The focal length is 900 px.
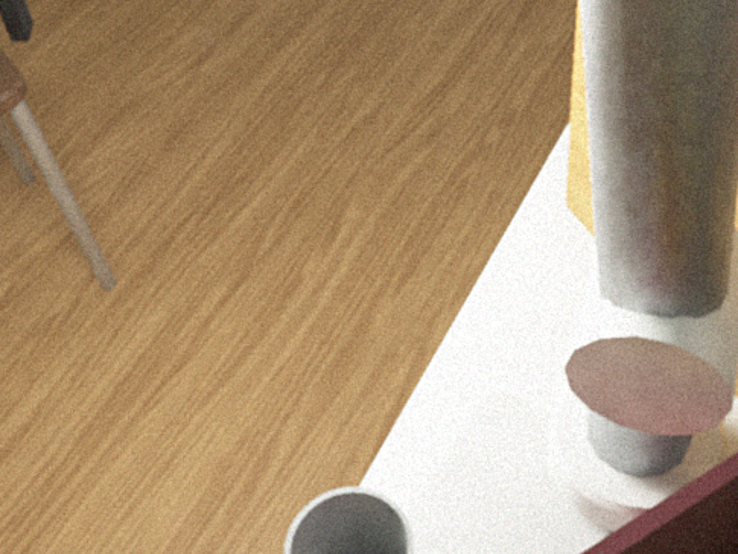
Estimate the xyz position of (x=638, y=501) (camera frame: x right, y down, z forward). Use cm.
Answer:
(16.4, 13.7, 54.6)

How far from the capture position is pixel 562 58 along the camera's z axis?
1987mm

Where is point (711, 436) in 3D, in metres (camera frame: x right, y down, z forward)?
(0.218, 0.101, 0.568)

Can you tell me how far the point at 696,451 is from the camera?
0.562m

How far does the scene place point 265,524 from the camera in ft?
4.452

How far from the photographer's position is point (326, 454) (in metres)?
1.420

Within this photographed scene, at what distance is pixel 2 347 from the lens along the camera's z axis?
1635mm

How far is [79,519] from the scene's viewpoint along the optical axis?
1400 millimetres

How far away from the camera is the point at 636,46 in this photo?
32.6 centimetres

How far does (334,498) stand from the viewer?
1.642 feet

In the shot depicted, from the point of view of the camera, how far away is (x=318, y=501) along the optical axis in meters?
0.497
